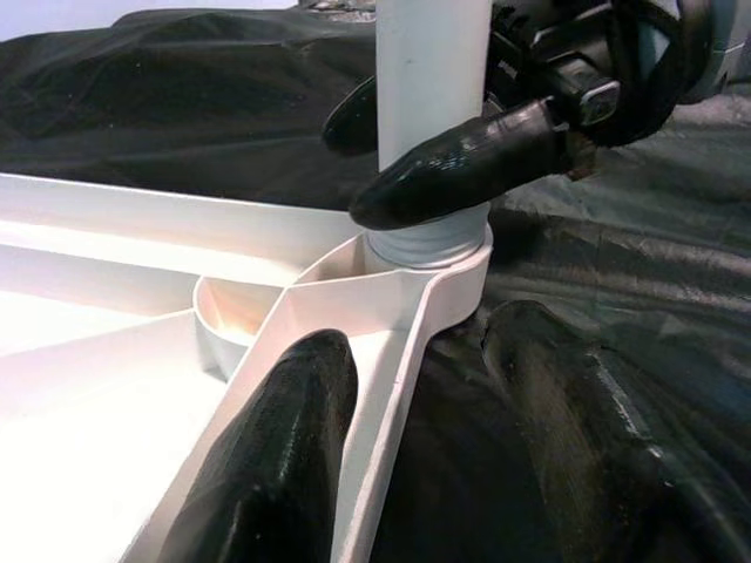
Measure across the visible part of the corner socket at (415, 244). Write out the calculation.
True span ≈ 4.6 cm
Opposite edges: (371, 254), (485, 230)
Span in pixels = √((485 - 371)² + (254 - 230)²) = 116 px
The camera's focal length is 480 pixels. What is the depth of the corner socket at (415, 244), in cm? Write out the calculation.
Distance = focal length · true span / span in pixels = 480 · 4.6 / 116 = 19.0 cm
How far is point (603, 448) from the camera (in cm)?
6.1
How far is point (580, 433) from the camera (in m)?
0.066
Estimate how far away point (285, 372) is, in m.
0.077
